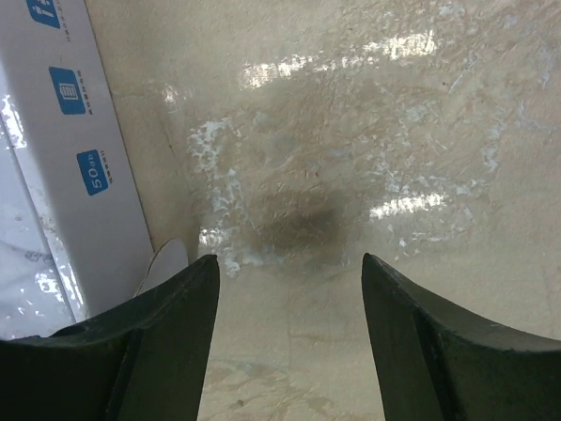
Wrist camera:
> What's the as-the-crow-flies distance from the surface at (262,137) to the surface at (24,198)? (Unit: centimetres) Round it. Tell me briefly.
About 9 centimeters, straight-line.
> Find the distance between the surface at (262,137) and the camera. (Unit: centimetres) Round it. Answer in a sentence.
Its depth is about 17 centimeters.
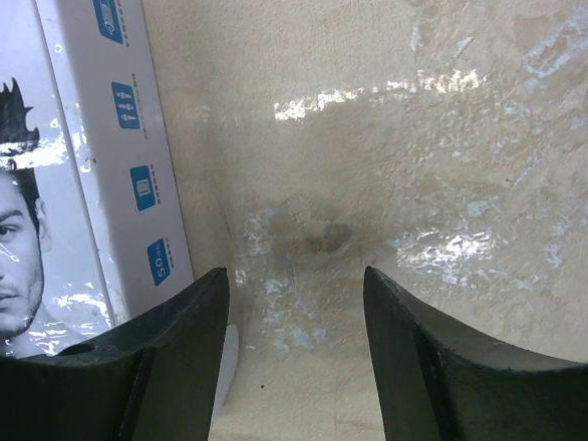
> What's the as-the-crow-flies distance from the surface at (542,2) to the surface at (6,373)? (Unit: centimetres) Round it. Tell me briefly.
About 19 centimeters, straight-line.
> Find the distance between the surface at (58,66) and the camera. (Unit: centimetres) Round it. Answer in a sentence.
Its depth is about 11 centimeters.
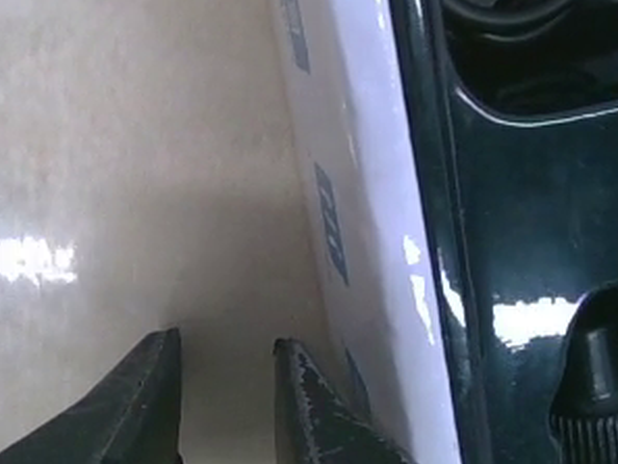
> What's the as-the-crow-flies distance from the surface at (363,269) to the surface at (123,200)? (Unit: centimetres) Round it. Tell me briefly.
About 5 centimeters, straight-line.
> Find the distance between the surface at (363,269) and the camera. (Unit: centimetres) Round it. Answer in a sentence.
Its depth is about 12 centimeters.
